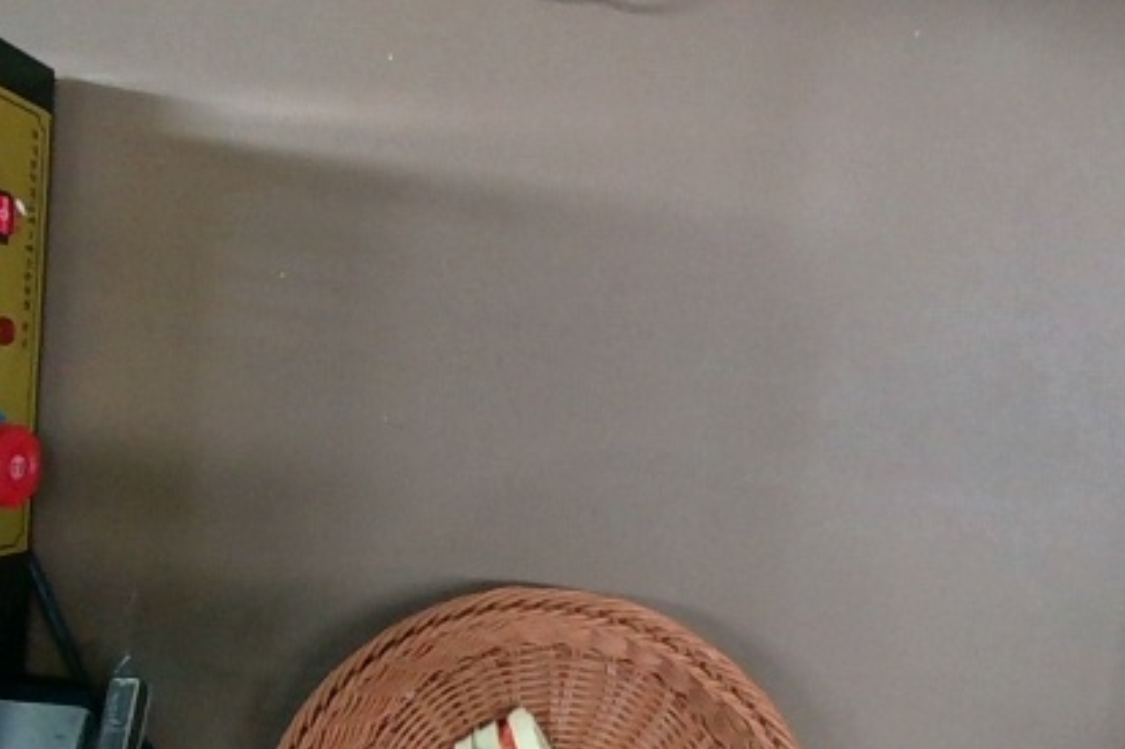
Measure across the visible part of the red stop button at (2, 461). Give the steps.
Actual size ≈ 4.0 cm
Edge pixels: (2, 423), (2, 507)
Apparent size = 507 − 423 = 84 px
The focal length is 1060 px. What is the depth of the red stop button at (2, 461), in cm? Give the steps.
Depth = focal length × actual size / apparent size = 1060 × 4.0 / 84 = 50.5 cm
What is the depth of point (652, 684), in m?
0.571
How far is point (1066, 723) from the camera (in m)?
0.596
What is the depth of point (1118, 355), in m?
0.588
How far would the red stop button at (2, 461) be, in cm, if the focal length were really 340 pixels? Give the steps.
Depth = focal length × actual size / apparent size = 340 × 4.0 / 84 = 16.2 cm
